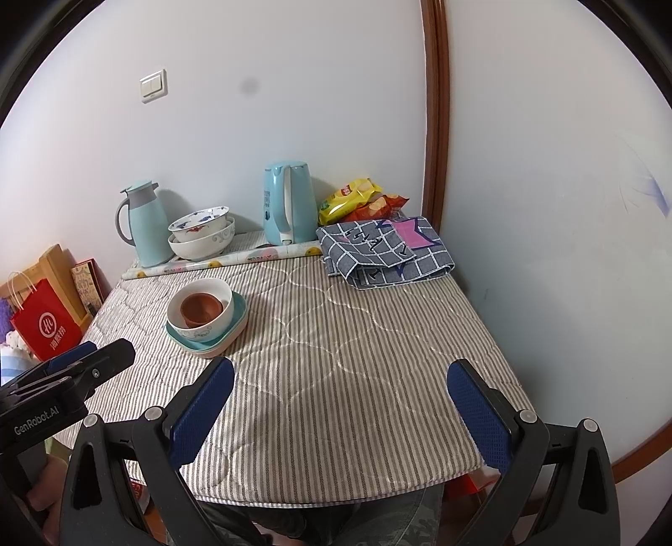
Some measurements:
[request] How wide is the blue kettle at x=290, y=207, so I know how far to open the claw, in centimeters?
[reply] Approximately 13.1 cm.
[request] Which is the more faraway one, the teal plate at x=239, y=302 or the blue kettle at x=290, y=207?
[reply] The blue kettle, it's more distant.
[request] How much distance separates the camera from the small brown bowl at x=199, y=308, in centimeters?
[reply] Depth: 39.1 cm.
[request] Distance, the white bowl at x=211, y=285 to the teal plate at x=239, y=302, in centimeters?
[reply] Roughly 6.1 cm in a straight line.
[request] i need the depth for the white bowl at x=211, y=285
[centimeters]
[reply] Roughly 41.9 cm.
